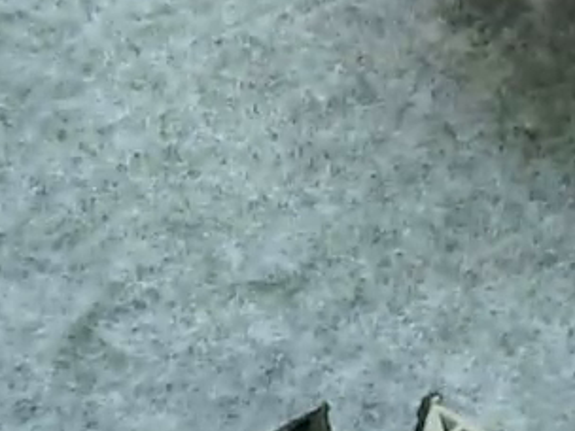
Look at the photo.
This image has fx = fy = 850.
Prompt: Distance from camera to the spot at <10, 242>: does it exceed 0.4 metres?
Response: Nope.

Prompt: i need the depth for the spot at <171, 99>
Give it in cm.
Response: 15.3 centimetres.

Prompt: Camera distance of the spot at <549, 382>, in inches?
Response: 5.1 inches.

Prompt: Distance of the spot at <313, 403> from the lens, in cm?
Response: 13.7 centimetres.

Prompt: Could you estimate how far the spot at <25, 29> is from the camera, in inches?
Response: 6.4 inches.

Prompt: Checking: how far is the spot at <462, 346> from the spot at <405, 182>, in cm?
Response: 2.9 centimetres.

